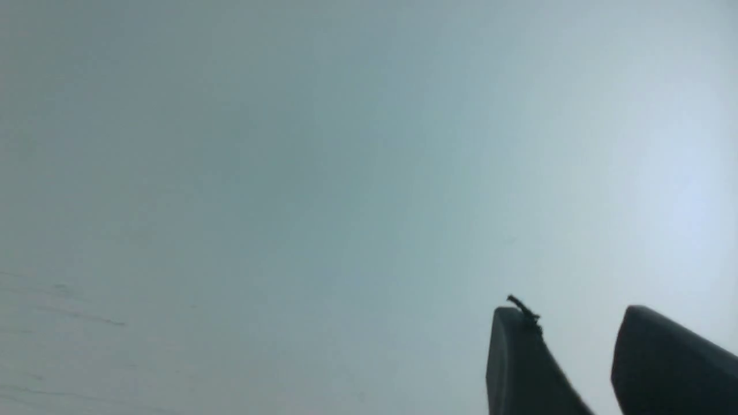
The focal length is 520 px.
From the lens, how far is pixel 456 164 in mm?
552

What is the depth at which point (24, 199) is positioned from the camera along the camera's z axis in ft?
1.511

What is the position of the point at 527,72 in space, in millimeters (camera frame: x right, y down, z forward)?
(169, -153, 567)

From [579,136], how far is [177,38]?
432 millimetres

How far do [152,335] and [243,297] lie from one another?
8.8cm

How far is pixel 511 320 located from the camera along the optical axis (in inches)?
4.20

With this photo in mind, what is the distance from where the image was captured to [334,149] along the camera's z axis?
1.709 feet

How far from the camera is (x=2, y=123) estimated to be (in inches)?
17.87

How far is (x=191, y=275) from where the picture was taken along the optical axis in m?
0.495

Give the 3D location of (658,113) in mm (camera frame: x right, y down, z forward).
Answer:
(333, -117, 609)

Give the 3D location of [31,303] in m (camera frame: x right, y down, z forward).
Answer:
(-0.303, 0.080, 0.466)

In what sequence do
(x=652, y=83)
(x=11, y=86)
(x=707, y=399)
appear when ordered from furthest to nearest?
(x=652, y=83) → (x=11, y=86) → (x=707, y=399)

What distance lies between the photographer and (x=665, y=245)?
621 millimetres

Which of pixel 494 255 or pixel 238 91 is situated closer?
pixel 238 91

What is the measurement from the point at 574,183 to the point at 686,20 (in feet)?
0.779

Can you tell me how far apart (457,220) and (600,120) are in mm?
205

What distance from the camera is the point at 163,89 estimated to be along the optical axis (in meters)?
0.482

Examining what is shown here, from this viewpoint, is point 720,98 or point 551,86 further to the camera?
point 720,98

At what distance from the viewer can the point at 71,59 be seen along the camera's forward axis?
46.4cm

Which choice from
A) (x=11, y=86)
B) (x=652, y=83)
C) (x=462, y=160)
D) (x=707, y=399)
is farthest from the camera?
(x=652, y=83)

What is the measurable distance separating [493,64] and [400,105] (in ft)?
0.371

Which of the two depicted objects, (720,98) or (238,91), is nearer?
(238,91)

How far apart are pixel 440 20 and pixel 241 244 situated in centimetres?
30.5
